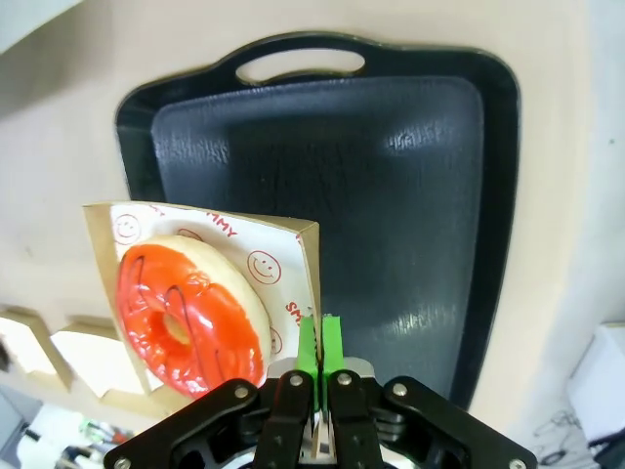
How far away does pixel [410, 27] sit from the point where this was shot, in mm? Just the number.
201
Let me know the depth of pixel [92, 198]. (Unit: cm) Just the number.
28.6
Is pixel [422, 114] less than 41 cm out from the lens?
Yes
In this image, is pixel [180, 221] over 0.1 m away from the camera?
Yes
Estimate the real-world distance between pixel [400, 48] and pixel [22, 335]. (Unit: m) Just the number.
0.610
